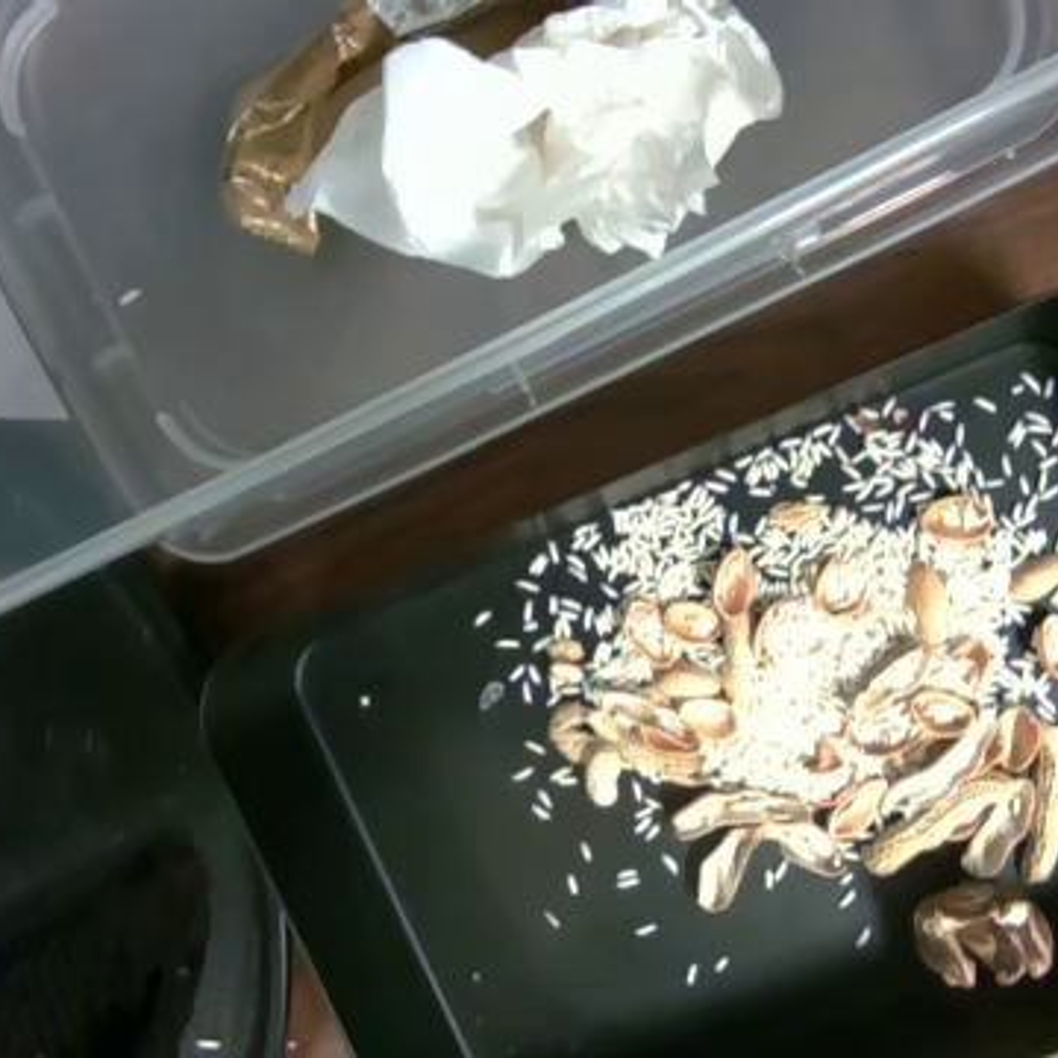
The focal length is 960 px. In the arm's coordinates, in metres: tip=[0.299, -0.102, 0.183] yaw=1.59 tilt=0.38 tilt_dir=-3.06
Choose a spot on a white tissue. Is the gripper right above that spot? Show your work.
White tissue: pixel (577, 130)
Going straight down, the gripper lands at: (673, 611)
Offset right in the picture ≈ -0.022 m
Offset up in the picture ≈ 0.116 m
Picture right, in the arm's axes = (cos(yaw), sin(yaw)) = (cos(1.59), sin(1.59)) = (-0.019, 1.000)
Picture up, in the arm's axes = (-sin(yaw), cos(yaw)) = (-1.000, -0.019)
Move = offset right × picture right + offset up × picture up = -0.022 × (-0.019, 1.000) + 0.116 × (-1.000, -0.019) = (-0.116, -0.024) m
New position = tip + move = (0.299, -0.102) + (-0.116, -0.024) = (0.183, -0.126) m
Distance to move = √((-0.116)² + (-0.024)²) = 0.118 m
Lined up (within 0.02 m)? 0.118 ≥ 0.02, so no
